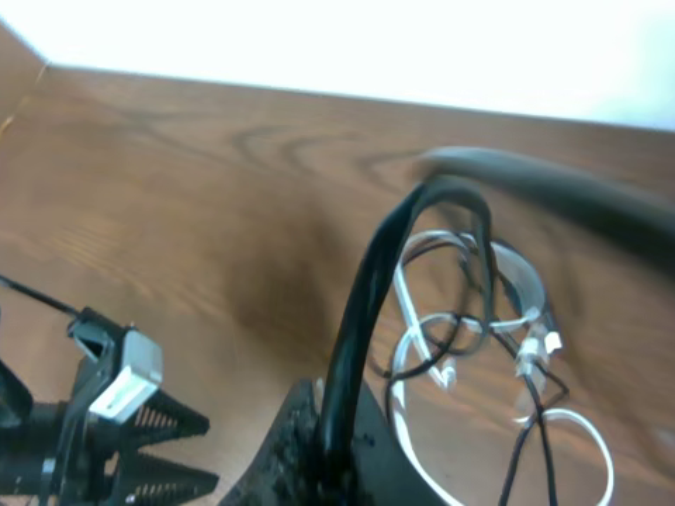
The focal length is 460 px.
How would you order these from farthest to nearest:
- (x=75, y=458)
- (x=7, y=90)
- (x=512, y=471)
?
(x=7, y=90) → (x=512, y=471) → (x=75, y=458)

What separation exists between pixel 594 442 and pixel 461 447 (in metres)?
0.113

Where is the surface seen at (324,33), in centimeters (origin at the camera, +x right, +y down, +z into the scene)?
(-1.6, -26.3, 54.2)

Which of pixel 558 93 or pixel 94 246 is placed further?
pixel 94 246

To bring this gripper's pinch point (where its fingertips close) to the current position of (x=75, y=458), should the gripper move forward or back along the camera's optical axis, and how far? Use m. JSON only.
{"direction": "forward", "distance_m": 0.174}

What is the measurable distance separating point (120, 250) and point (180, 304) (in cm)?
14.4

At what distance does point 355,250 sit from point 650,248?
298mm

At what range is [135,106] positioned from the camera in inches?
29.54

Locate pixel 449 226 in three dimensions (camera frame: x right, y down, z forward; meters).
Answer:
(0.126, -0.030, 0.522)

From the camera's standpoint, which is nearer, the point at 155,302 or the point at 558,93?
the point at 558,93

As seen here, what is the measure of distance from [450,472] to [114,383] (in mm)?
317

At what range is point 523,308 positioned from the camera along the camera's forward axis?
467 millimetres

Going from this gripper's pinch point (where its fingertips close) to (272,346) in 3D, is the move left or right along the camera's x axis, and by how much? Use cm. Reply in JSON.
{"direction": "left", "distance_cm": 7.1}

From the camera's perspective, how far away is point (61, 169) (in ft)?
2.446

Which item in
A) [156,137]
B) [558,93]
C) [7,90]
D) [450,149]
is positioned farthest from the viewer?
[7,90]

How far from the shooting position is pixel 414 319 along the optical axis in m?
0.492

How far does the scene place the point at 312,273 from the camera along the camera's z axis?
1.792ft

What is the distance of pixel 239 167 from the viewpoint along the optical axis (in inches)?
25.11

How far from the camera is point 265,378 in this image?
0.514m

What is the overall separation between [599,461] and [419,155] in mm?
366

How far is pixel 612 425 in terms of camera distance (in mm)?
412

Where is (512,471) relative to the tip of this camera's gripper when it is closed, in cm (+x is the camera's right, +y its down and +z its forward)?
(16.2, 16.3, 32.3)

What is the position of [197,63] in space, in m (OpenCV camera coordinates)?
(-0.218, -0.295, 0.698)

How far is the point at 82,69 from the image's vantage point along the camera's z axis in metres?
0.835

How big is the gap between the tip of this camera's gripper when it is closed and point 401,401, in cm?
39.5

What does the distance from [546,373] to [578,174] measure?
0.218m

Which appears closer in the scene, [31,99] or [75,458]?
[75,458]
